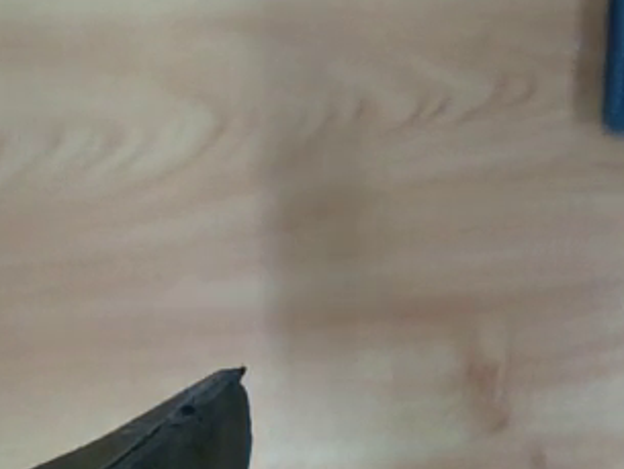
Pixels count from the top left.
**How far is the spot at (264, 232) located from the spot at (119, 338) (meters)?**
0.057 m

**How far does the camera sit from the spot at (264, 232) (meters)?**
0.291 m

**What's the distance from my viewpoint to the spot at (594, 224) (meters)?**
0.283 m

